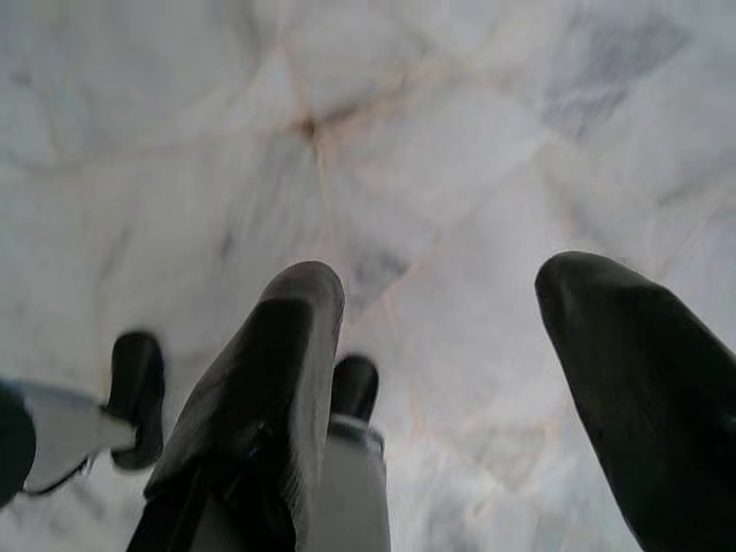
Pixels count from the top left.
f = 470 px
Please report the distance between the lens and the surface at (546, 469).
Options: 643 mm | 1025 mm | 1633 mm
643 mm
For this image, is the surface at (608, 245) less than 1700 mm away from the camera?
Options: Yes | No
Yes
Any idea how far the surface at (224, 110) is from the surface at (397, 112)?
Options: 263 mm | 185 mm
263 mm
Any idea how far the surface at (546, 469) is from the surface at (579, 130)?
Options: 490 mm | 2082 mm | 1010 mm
490 mm
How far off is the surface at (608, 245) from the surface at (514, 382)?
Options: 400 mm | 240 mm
240 mm
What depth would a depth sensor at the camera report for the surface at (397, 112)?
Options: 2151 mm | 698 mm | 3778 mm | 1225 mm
698 mm
